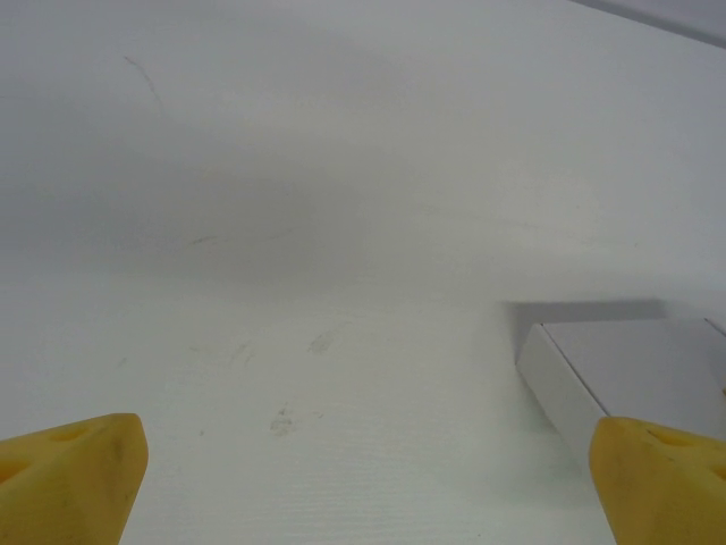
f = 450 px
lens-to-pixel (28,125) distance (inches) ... 11.0
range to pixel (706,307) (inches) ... 14.9
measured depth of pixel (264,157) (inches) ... 12.4
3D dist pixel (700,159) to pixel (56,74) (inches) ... 22.1
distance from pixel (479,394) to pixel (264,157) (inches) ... 8.7
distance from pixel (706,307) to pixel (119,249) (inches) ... 18.1
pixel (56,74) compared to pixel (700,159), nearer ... pixel (56,74)
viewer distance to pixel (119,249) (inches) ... 10.6
